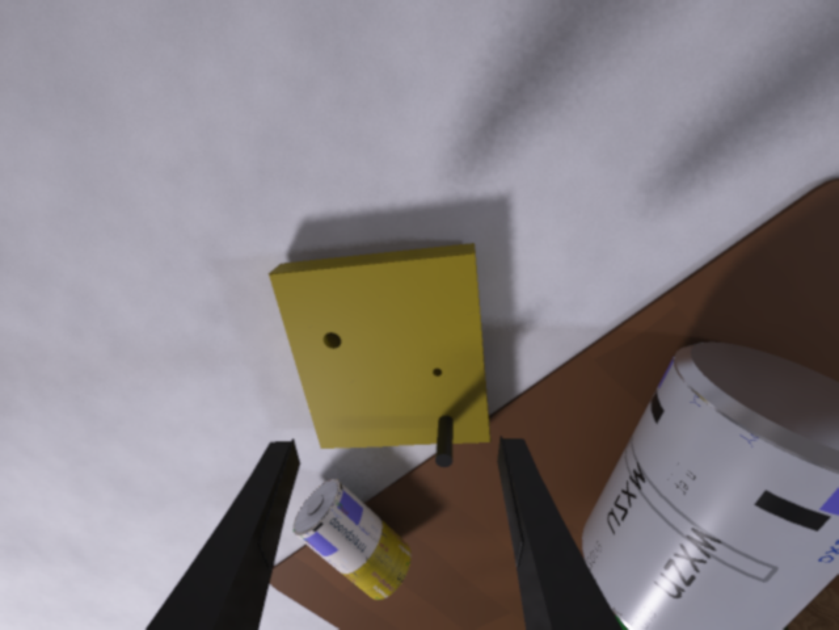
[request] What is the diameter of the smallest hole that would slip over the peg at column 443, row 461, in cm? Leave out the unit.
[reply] 0.7
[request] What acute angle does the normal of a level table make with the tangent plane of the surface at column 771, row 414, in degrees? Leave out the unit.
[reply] 0
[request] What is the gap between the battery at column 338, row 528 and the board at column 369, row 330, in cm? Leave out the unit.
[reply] 2.8
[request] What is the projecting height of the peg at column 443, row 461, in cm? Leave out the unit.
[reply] 2.5
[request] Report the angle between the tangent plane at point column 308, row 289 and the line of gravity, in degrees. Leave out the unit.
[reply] 90
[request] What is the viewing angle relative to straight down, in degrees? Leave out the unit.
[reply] 26
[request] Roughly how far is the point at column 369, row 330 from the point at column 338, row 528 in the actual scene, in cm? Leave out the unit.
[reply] 10.9
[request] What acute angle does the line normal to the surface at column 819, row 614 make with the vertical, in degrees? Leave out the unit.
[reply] 90
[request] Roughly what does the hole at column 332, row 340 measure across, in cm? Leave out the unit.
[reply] 0.8
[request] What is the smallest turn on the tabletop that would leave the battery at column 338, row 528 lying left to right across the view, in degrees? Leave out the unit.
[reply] 51
